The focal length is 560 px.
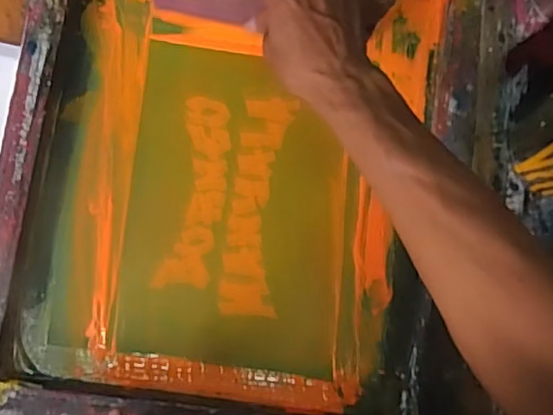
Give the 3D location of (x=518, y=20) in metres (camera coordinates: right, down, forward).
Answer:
(0.237, -0.185, 0.570)

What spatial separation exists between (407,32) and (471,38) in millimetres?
60

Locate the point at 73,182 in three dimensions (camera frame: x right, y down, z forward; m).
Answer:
(-0.180, -0.022, 0.484)

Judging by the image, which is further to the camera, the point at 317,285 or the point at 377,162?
the point at 317,285

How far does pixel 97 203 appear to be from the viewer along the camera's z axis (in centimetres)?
48.5

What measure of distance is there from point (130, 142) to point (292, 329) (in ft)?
0.723

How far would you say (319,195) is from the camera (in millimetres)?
511

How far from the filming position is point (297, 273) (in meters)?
0.503

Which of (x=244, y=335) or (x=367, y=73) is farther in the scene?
(x=244, y=335)

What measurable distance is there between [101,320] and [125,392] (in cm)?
6.5

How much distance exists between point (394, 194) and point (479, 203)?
51mm

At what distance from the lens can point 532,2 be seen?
0.571m

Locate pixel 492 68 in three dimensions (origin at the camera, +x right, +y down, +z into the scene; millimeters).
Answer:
(209, -135, 563)

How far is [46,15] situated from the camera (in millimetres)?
470

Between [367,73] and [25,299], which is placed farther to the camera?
[25,299]

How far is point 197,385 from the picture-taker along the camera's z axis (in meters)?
0.475

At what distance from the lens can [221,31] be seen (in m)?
0.520

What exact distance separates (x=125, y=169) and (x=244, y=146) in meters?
0.110

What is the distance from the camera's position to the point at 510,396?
1.106 ft

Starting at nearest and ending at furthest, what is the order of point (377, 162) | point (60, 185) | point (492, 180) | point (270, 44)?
point (377, 162) → point (270, 44) → point (60, 185) → point (492, 180)

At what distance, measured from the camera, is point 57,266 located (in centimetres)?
47.3

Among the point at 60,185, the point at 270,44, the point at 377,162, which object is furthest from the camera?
the point at 60,185

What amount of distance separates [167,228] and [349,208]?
0.165 metres
